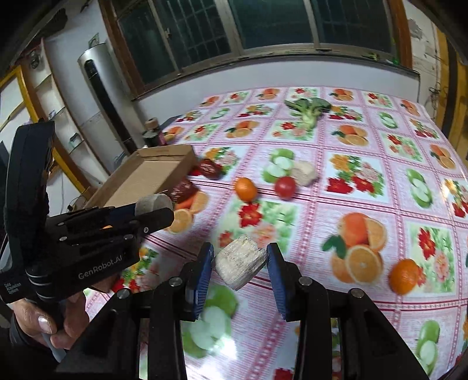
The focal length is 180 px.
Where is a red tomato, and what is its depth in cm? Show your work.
Position in the image: (285, 186)
Edge pixels: (285, 176), (285, 200)
Apparent size = 200 - 176 = 24 px
Actual size ~ 3.0 cm
Depth = focal length * actual size / apparent size = 180 * 3.0 / 24 = 22.5 cm
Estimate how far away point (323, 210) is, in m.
0.207
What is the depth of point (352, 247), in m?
0.164
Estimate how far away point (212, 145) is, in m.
0.386
